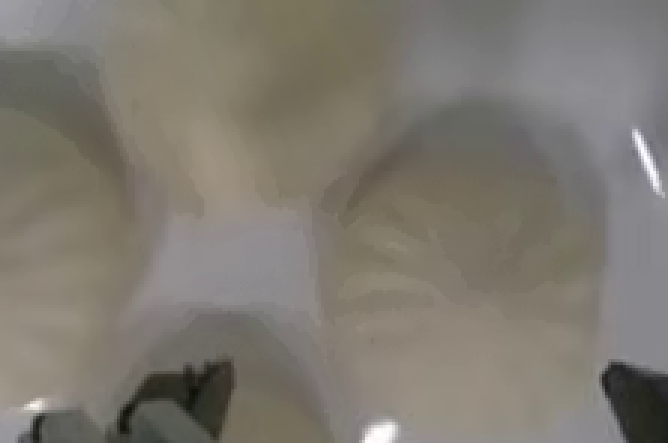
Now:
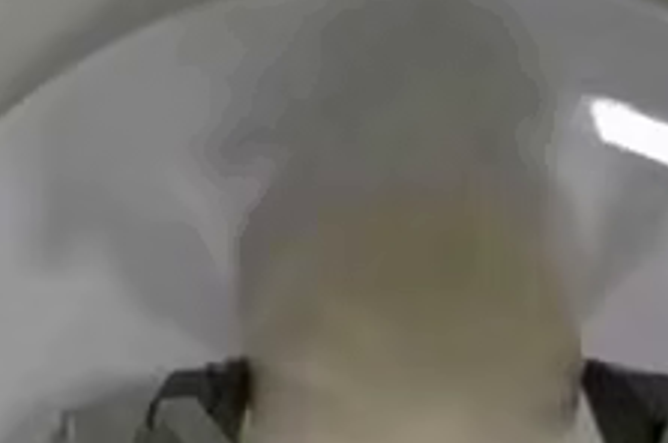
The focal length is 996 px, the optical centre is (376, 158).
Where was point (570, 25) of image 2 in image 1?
out of view
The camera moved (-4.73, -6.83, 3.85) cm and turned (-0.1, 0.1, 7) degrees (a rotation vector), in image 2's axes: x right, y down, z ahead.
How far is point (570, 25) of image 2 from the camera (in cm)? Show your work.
Same point in image 1: out of view, so can't triangulate
Depth ~ 24.0 cm
